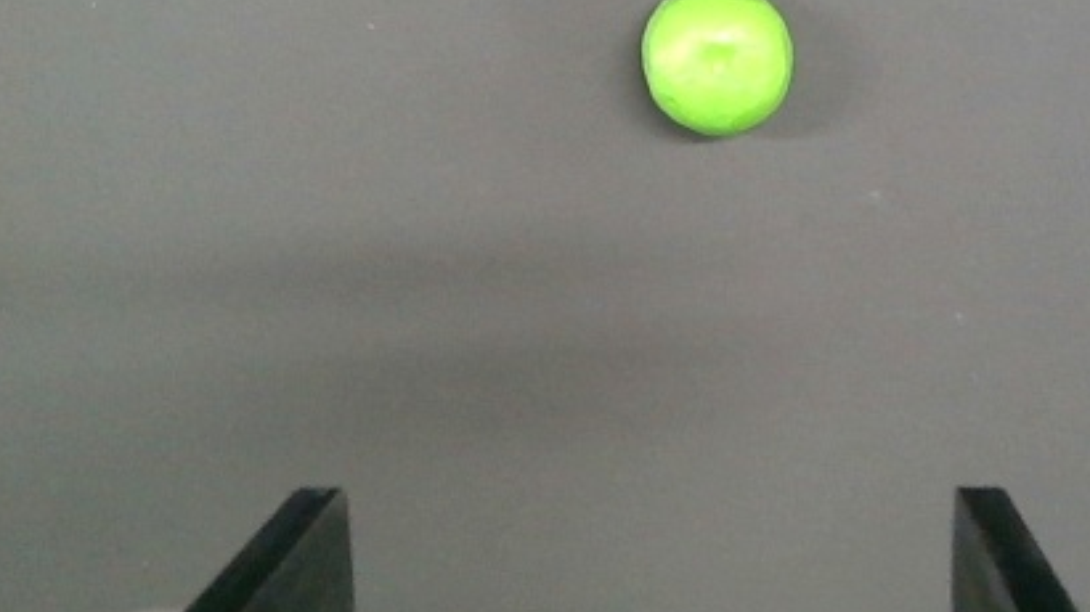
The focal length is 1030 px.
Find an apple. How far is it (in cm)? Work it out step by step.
Position in the image: (714, 59)
Opposite edges: (640, 59), (794, 59)
Span in pixels = 794 - 640 = 154 px
Actual span: about 7.5 cm
Depth = focal length * actual span / span in pixels = 1030 * 7.5 / 154 = 50.2 cm
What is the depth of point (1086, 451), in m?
0.605
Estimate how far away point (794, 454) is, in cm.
60.9
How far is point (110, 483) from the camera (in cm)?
62.2
